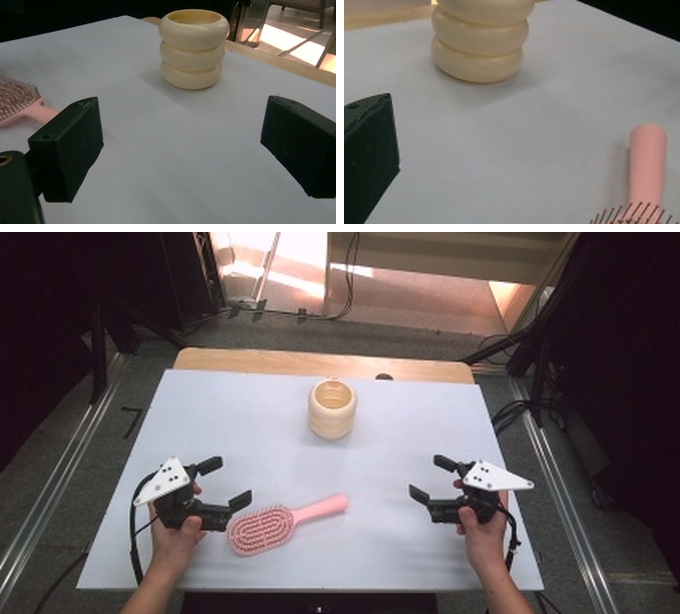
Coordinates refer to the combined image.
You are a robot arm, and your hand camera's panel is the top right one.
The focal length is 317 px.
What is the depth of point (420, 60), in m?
0.359
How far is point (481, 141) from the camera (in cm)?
26.4
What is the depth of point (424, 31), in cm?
42.5
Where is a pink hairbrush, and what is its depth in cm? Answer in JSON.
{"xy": [642, 215], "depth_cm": 19.7}
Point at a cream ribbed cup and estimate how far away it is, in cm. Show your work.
Location: (483, 23)
Edge pixels: (434, 15), (526, 35)
Apparent size = √((526 − 434)² + (35 − 15)²) = 94 px
Physical size ≈ 9.5 cm
Distance = focal length × physical size / apparent size = 317 × 9.5 / 94 = 32.0 cm
